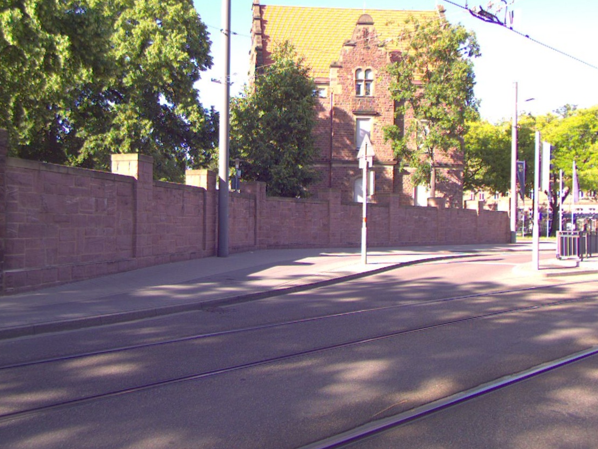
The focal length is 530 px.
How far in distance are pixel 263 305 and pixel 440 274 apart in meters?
7.00

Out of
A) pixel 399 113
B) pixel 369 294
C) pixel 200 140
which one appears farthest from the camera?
pixel 399 113

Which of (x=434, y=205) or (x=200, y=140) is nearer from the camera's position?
(x=434, y=205)

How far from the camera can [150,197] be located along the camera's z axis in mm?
13426

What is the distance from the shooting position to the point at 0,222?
8.52 m

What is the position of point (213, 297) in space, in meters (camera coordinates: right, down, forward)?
(-1.54, 1.27, 9.39)

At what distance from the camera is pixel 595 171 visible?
49941 millimetres

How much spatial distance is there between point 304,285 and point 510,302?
4.02 meters

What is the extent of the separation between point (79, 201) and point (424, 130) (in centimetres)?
3228

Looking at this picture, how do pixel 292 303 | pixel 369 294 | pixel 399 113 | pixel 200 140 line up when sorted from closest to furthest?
pixel 292 303
pixel 369 294
pixel 200 140
pixel 399 113

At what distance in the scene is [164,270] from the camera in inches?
473

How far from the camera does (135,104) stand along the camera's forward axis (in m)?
30.5

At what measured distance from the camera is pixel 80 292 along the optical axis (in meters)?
8.83

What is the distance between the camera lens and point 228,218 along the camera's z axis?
18.6 metres

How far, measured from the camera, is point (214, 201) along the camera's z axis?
683 inches

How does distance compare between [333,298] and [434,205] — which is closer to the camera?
[333,298]

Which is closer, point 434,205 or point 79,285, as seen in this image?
point 79,285

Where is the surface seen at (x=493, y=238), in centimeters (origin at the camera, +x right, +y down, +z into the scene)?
(1293, 88, 3769)

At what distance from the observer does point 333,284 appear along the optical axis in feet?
40.2

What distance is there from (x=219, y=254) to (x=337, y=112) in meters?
29.9

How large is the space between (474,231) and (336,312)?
28715 millimetres

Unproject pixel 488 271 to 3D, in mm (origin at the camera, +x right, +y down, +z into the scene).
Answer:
(5300, 1276, 15869)

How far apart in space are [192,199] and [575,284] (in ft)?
33.6
